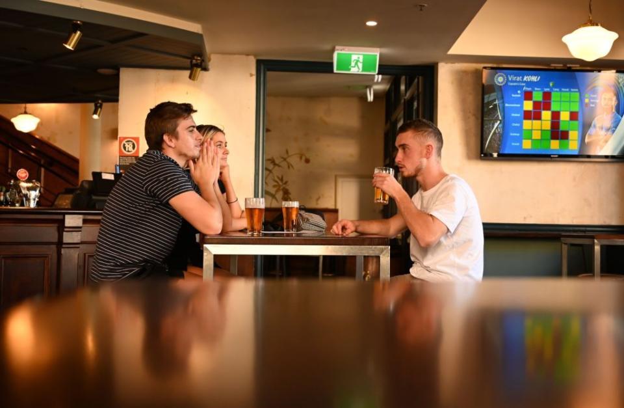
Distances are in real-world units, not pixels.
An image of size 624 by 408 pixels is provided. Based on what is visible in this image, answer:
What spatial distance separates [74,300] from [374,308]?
14 centimetres

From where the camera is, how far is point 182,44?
17.3 feet

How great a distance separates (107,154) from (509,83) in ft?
20.7

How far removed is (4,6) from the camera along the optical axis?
4.31m

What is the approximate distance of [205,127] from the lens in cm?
369

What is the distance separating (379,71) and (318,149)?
3.69 m

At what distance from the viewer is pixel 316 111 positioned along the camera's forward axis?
10.1 metres

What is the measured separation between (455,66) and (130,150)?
3361mm

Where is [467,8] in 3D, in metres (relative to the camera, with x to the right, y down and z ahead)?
(1.19, -1.49, 4.71)

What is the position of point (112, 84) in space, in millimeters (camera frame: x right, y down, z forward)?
(-2267, -1361, 7020)

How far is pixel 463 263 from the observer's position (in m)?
2.72

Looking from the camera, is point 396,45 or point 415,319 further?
point 396,45

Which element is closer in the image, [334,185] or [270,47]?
[270,47]

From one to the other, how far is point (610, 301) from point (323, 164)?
385 inches

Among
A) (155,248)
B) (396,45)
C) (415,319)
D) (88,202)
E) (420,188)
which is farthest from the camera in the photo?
(396,45)

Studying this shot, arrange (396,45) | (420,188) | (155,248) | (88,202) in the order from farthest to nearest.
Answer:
1. (396,45)
2. (88,202)
3. (420,188)
4. (155,248)

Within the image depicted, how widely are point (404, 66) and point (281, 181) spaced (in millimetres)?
4011

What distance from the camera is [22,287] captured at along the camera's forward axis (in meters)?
3.77

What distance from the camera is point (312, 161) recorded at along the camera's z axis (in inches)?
397

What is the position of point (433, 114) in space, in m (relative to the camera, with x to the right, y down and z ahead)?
(1.25, -0.92, 6.36)

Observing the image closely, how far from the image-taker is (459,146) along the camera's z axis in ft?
20.2

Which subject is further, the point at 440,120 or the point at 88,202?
the point at 440,120

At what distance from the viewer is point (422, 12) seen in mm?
4777
